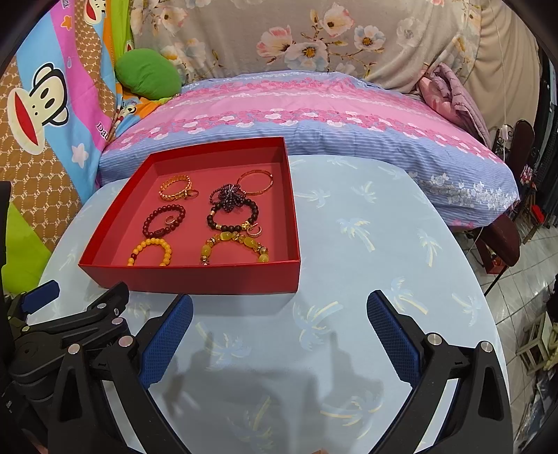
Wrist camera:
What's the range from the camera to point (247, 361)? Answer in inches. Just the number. 6.0
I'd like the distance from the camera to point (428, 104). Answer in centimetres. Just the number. 76.5
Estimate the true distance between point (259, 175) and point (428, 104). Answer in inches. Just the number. 42.3
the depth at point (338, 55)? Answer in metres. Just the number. 0.783
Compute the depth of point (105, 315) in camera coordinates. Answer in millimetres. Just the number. 85
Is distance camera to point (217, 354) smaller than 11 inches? yes
